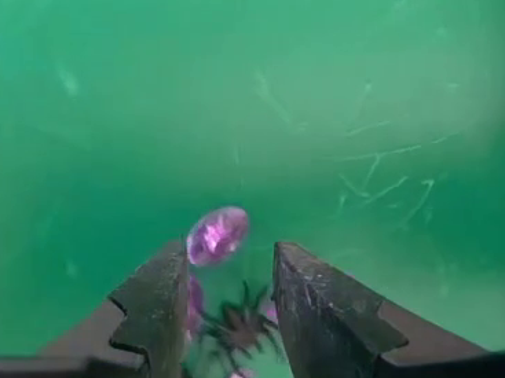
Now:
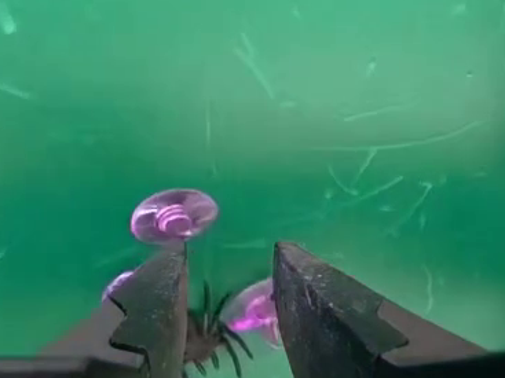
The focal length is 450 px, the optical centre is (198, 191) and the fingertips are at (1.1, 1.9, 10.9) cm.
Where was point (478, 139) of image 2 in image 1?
[470, 138]
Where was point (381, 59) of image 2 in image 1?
[376, 81]
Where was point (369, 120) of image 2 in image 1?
[371, 131]
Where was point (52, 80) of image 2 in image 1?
[108, 127]
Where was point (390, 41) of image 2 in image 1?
[382, 65]
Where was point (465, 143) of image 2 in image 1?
[459, 143]
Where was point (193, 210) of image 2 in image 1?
[232, 222]
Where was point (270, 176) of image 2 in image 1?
[290, 187]
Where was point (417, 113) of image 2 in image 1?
[413, 121]
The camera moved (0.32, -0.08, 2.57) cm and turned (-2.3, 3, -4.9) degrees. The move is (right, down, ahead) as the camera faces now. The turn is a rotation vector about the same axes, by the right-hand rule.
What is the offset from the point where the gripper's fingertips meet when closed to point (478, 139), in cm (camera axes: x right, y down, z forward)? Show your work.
In image 1: (470, 138)
Lens distortion: small
Corrected for the turn = (470, 138) rotated by (2.3, -3, 4.9) degrees = (444, 143)
Shift in x = 444 - 478 = -34 px
Pixels from centre = 444 - 198 = 246 px
Depth = (focal length * move right - pixels from centre * move ahead) / shift = (450 * 0.32 - 246 * 2.57) / (-34) = (144 - 632.22) / (-34) = -488.22 / (-34) = 14.4 cm
Right of the camera = (x - centre x) * depth / focal length = (478 - 198) * 14.4 / 450 = 9.0 cm
Down from the camera = (y - centre y) * depth / focal length = (139 - 191) * 14.4 / 450 = -1.7 cm
From the fingertips = (right, down, depth) - fingertips = (9.0, -1.7, 14.4) - (1.1, 1.9, 10.9) = (7.9, -3.6, 3.5) cm
If I closed now, would that point be between the fingertips? no
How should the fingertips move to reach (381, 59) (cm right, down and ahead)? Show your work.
In image 1: (376, 81)
Lens distortion: small
Corrected for the turn = (376, 81) rotated by (2.3, -3, 4.9) degrees = (360, 79)
Shift in x = 360 - 381 = -21 px
Pixels from centre = 360 - 198 = 162 px
Depth = (focal length * move right - pixels from centre * move ahead) / shift = (450 * 0.32 - 162 * 2.57) / (-21) = (144 - 416.34) / (-21) = -272.34 / (-21) = 13.0 cm
Right of the camera = (x - centre x) * depth / focal length = (381 - 198) * 13.0 / 450 = 5.3 cm
Down from the camera = (y - centre y) * depth / focal length = (59 - 191) * 13.0 / 450 = -3.8 cm
From the fingertips = (right, down, depth) - fingertips = (5.3, -3.8, 13.0) - (1.1, 1.9, 10.9) = (4.2, -5.7, 2.1) cm
If I closed now, would that point be between the fingertips? no
